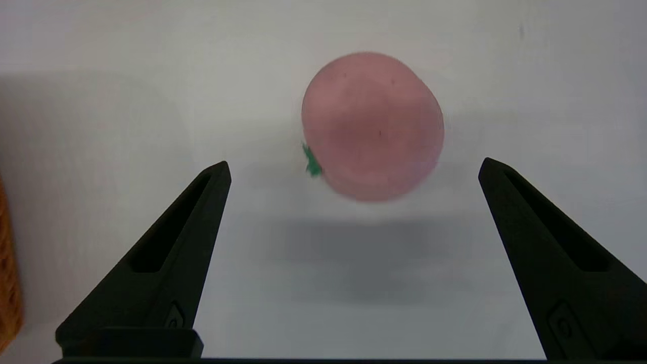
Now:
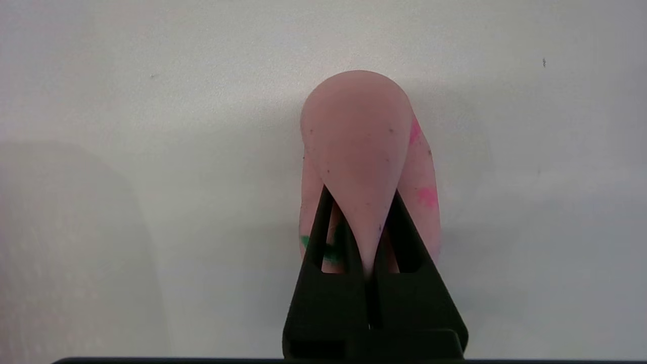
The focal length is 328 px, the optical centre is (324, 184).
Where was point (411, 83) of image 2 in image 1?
[407, 57]
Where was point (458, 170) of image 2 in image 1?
[443, 132]
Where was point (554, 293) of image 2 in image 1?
hidden
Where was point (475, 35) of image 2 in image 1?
[461, 21]
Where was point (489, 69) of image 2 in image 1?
[471, 50]
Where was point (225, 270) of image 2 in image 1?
[244, 205]
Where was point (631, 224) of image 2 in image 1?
[586, 190]
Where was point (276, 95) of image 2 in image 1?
[297, 60]
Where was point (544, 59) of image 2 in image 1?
[517, 45]
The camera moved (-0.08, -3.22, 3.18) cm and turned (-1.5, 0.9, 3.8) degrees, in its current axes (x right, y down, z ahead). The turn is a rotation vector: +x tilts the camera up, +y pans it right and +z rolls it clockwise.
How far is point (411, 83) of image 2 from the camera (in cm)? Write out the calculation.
Same point in image 1: (407, 57)
Lens distortion: small
Without the rotation = (407, 57) rotated by (1.5, -0.9, -3.8) degrees = (393, 42)
Parallax in y = 42 − 83 = -41 px
Pixels from centre = 42 − 184 = -142 px
Depth = (focal length × move down − pixels from centre × move ahead) ÷ parallax = (328 × (-3.22) − (-142) × 3.18) ÷ (-41) = (-1056.16 − (-451.56)) ÷ (-41) = -604.6 ÷ (-41) = 14.7 cm
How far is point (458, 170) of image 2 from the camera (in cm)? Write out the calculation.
Same point in image 1: (443, 132)
Lens distortion: small
Without the rotation = (443, 132) rotated by (1.5, -0.9, -3.8) degrees = (434, 116)
Parallax in y = 116 − 170 = -54 px
Pixels from centre = 116 − 184 = -68 px
Depth = (focal length × move down − pixels from centre × move ahead) ÷ parallax = (328 × (-3.22) − (-68) × 3.18) ÷ (-54) = (-1056.16 − (-216.24)) ÷ (-54) = -839.92 ÷ (-54) = 15.6 cm
